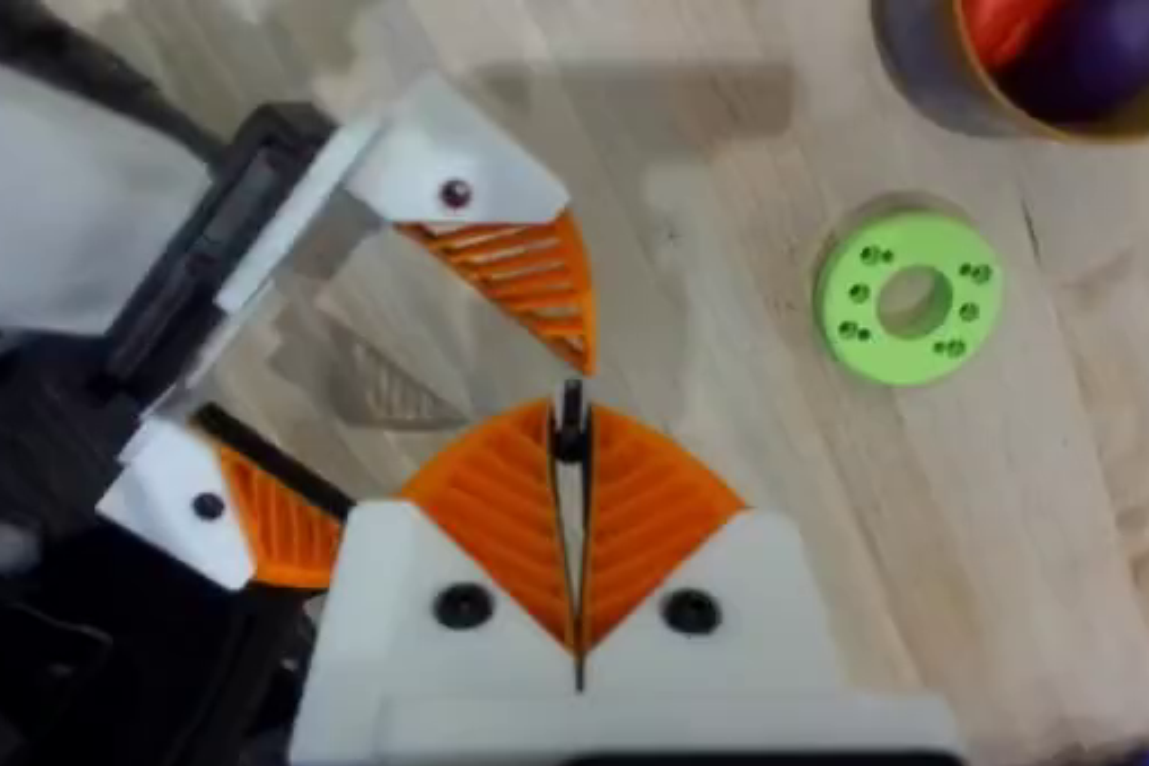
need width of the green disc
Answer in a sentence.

The green disc measures 0.087 m across.

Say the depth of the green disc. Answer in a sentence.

The distance between the camera and the green disc comes out to 0.417 m.

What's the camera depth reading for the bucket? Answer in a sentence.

Along the camera's viewing axis, the bucket is 0.337 m out.

